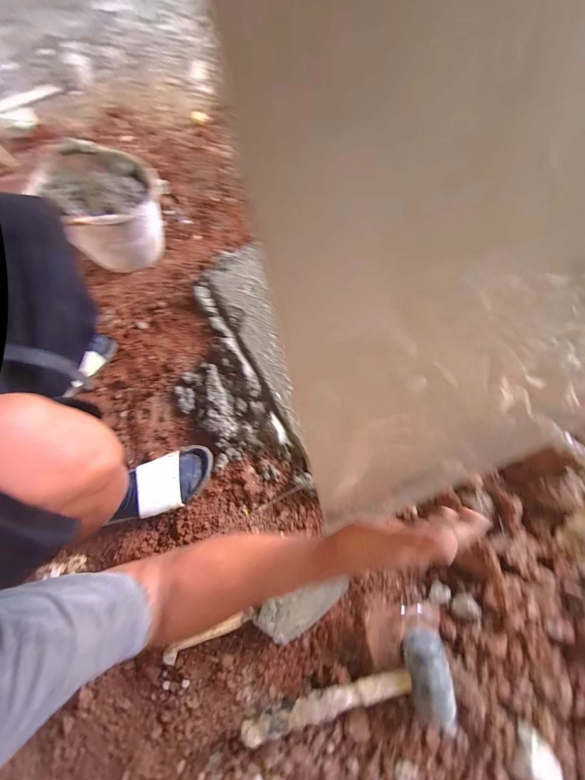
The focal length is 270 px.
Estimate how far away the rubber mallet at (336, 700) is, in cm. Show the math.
Opposite edges: (240, 727), (456, 711)
Physical size ≈ 31.1 cm
Apparent size = √((456 − 240)² + (727 − 711)²) = 217 px
Distance = focal length × physical size / apparent size = 270 × 31.1 / 217 = 38.7 cm
